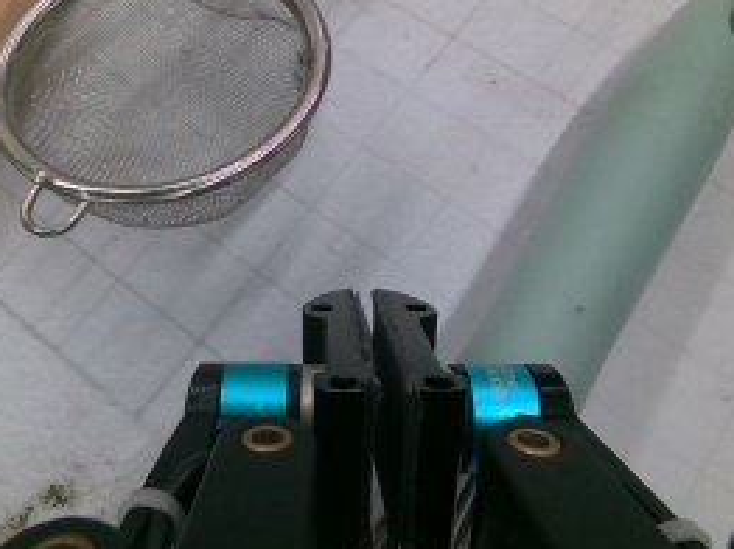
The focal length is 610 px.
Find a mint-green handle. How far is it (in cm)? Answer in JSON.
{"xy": [637, 172], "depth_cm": 12.7}
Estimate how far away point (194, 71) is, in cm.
15.1
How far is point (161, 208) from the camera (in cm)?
11.2
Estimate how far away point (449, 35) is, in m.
0.153
